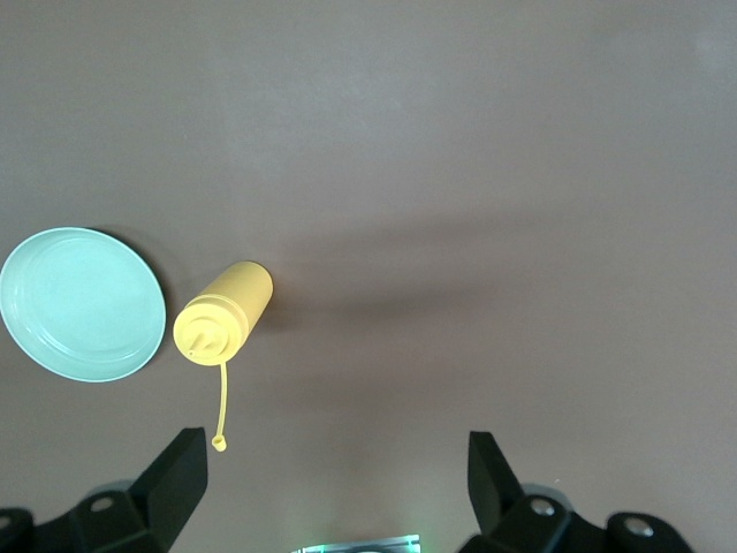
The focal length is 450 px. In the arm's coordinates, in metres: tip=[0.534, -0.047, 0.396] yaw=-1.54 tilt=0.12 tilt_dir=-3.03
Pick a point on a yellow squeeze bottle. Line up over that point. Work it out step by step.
Yellow squeeze bottle: at (213, 327)
Going straight down, the gripper lands at: (355, 251)
Offset right in the picture ≈ -0.125 m
Offset up in the picture ≈ -0.037 m
Picture right, in the arm's axes = (cos(yaw), sin(yaw)) = (cos(-1.54), sin(-1.54)) = (0.031, -1.000)
Picture up, in the arm's axes = (-sin(yaw), cos(yaw)) = (1.000, 0.031)
Move = offset right · picture right + offset up · picture up = -0.125 · (0.031, -1.000) + (-0.037) · (1.000, 0.031) = (-0.041, 0.124) m
New position = tip + move = (0.534, -0.047) + (-0.041, 0.124) = (0.493, 0.077) m
Distance to move = √((-0.041)² + 0.124²) = 0.131 m
Already lined up (within 0.02 m)? 0.131 ≥ 0.02, so no
